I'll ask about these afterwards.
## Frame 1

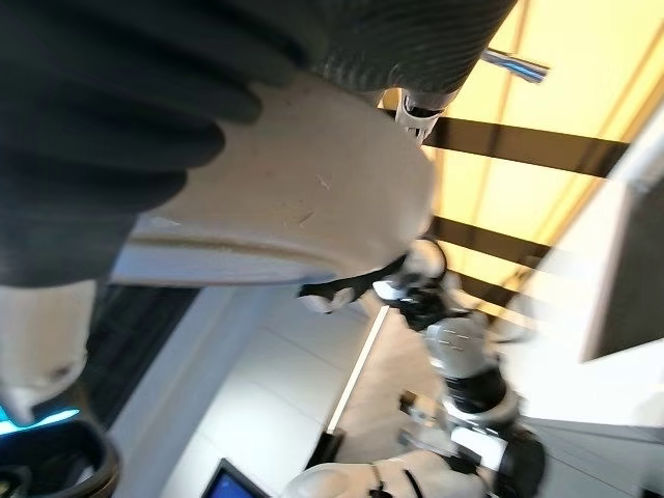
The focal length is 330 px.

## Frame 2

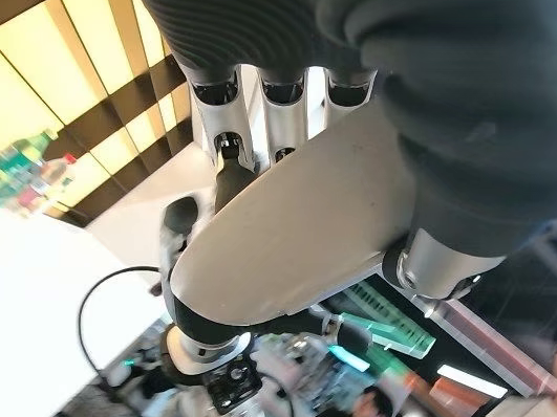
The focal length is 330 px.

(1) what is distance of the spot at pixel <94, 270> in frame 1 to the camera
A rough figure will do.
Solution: Somewhere near 114 mm.
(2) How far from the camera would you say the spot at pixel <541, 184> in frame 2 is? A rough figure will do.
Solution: I'd say 55 mm.
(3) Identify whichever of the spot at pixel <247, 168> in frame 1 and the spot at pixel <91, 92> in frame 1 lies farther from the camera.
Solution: I'd go with the spot at pixel <247, 168> in frame 1.
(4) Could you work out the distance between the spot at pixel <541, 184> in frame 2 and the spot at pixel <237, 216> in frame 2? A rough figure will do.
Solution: ~99 mm
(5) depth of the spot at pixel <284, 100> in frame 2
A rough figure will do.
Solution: The depth is 121 mm.
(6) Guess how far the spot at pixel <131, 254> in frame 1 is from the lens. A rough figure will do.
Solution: Depth: 130 mm.
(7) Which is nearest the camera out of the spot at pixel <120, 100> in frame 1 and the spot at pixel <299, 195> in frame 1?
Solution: The spot at pixel <120, 100> in frame 1, it seems.
